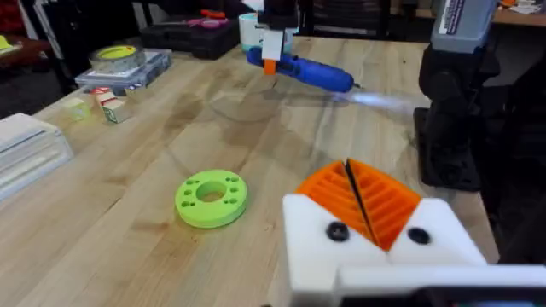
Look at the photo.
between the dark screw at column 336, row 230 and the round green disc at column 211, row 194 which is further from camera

the round green disc

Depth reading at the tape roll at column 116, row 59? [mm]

Estimated at 649 mm.

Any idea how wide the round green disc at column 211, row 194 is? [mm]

My estimate is 86 mm.

